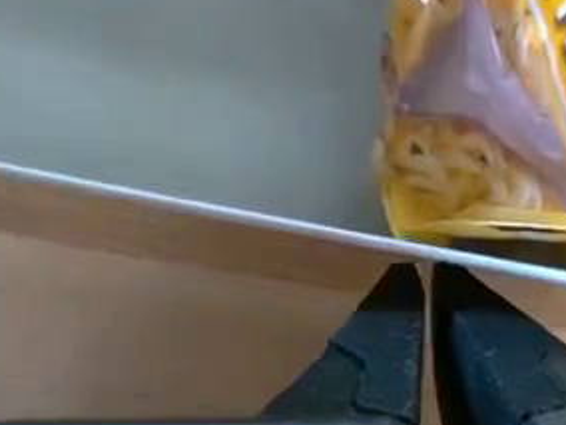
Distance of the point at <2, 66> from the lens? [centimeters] 15.1 centimeters
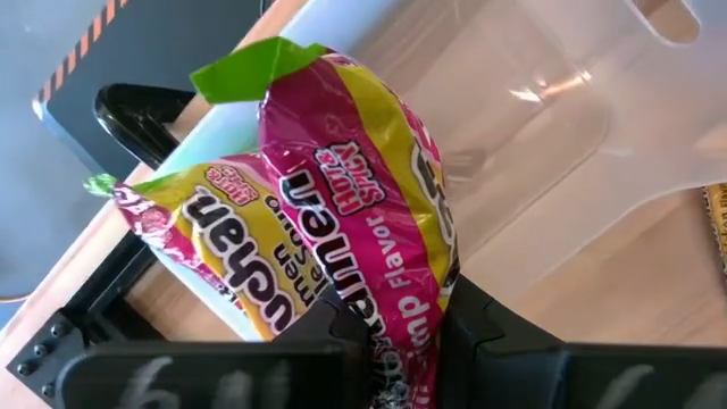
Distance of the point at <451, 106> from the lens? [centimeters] 19.3 centimeters
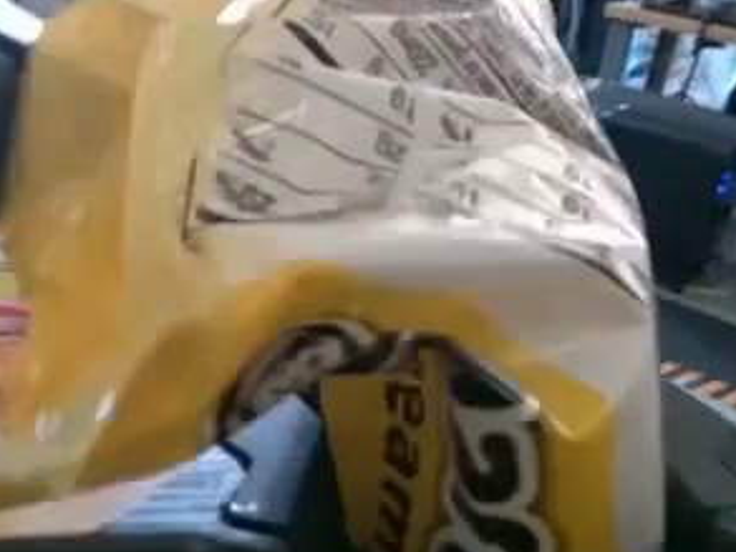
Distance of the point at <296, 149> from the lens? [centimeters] 6.7 centimeters
